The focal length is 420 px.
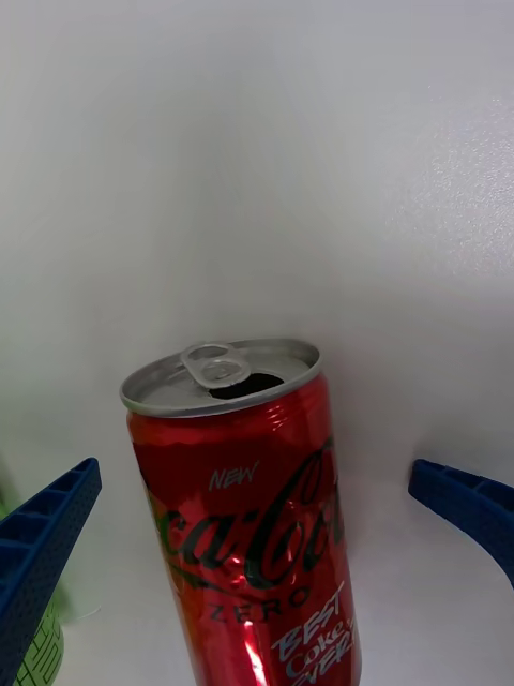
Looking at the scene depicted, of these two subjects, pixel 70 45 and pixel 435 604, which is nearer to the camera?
pixel 70 45

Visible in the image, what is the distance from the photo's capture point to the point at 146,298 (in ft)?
0.457

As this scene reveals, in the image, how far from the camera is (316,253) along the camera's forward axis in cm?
12.2

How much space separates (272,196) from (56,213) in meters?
0.073

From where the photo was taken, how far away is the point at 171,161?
0.409 ft

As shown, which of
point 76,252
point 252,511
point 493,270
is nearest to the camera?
point 252,511

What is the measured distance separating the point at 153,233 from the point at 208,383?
5.8 centimetres

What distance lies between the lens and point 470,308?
11.7 cm

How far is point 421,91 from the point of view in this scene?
4.13 inches

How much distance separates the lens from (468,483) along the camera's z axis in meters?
0.116

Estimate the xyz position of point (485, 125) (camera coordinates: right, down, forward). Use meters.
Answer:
(0.057, -0.054, 0.104)

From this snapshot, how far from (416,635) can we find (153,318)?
148 millimetres

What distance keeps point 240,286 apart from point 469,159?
7.1 centimetres

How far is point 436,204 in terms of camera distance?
0.365 feet

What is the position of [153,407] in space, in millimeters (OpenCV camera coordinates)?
(-22, 14, 90)

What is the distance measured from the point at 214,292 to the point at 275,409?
0.056m

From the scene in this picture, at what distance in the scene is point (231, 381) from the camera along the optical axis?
0.327 ft

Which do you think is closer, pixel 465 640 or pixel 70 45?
pixel 70 45

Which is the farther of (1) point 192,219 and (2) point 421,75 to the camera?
(1) point 192,219

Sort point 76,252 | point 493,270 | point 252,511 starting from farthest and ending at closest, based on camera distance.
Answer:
1. point 76,252
2. point 493,270
3. point 252,511

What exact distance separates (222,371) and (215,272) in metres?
0.037

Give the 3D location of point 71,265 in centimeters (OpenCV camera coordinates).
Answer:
(-6.3, -2.7, 14.3)

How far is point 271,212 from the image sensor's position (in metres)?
0.122
